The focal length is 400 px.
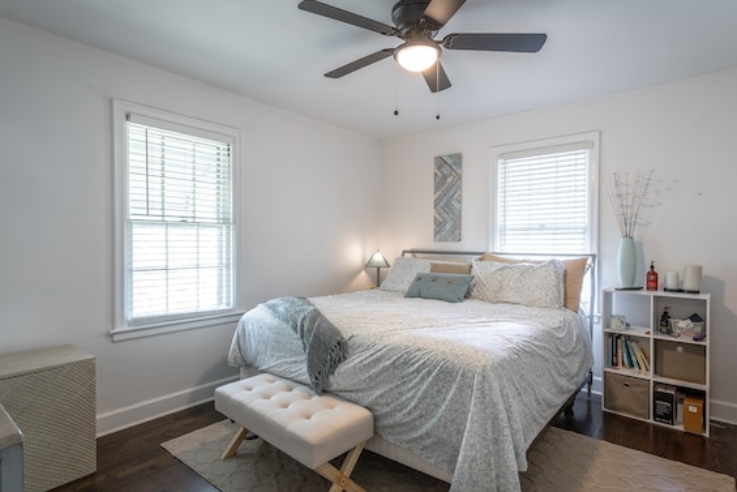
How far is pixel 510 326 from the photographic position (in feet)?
8.01

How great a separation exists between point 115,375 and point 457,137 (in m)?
3.75

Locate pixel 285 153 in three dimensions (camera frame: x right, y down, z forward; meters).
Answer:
(-0.82, -0.92, 3.96)

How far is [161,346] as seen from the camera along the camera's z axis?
10.1 feet

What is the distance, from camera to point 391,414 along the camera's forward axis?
2.05 m

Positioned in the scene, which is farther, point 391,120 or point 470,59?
point 391,120

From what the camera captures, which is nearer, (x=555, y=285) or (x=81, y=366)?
(x=81, y=366)

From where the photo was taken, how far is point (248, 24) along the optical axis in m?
2.33

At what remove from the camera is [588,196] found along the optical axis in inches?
140

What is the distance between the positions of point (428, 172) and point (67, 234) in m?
3.39

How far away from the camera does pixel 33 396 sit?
2.13 m

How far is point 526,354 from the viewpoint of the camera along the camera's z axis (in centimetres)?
213

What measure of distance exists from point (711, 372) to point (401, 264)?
2616 millimetres

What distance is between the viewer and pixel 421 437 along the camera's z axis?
194 cm

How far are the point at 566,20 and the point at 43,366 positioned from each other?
347 cm

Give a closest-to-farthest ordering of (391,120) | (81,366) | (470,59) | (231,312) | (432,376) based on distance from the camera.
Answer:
(432,376)
(81,366)
(470,59)
(231,312)
(391,120)

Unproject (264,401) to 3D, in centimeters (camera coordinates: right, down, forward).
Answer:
(-56, 82, 217)

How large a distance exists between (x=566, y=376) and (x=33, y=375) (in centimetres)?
306

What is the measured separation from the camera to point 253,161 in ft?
12.1

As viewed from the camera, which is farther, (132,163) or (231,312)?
(231,312)

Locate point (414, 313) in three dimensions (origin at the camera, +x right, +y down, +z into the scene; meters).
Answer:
(0.32, 0.47, 2.81)

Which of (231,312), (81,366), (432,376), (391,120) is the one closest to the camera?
(432,376)

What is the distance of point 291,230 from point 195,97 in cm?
146
